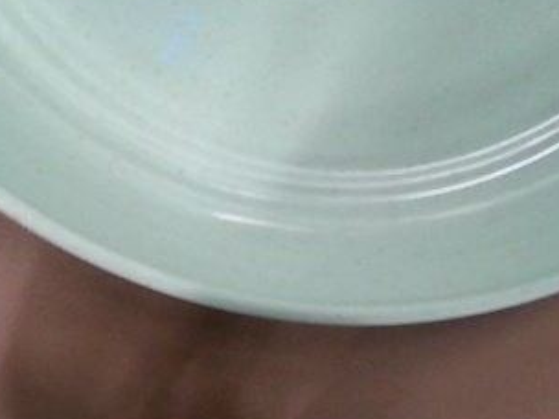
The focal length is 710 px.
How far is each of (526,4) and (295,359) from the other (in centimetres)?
8.3

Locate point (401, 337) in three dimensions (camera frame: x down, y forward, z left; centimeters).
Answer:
(2.7, 15.1, -2.6)

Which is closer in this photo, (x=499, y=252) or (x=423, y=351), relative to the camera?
(x=499, y=252)

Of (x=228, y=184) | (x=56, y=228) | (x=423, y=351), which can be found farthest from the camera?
(x=423, y=351)

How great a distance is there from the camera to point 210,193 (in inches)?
5.05

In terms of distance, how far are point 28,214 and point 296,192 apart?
0.161ft

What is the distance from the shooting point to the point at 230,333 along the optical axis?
14.6 cm

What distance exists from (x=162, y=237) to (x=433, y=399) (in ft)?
0.246

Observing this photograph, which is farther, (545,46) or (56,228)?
(545,46)

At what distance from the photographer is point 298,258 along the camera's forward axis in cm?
12.5

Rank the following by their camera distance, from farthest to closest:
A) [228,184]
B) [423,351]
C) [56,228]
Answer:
1. [423,351]
2. [228,184]
3. [56,228]

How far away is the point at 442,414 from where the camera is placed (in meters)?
0.157

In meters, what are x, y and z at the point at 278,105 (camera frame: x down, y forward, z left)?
(-0.019, 0.134, 0.000)

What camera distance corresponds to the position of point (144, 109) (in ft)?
0.424

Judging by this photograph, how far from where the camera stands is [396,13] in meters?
0.133

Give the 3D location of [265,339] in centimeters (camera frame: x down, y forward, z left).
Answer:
(2.7, 14.7, 0.3)

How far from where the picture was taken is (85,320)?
142 millimetres

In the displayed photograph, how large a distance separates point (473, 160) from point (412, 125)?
13 millimetres

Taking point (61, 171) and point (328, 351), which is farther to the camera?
point (328, 351)

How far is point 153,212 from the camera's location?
121mm

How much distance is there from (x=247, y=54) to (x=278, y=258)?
0.125 ft

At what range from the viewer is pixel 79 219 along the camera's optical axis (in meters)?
0.112
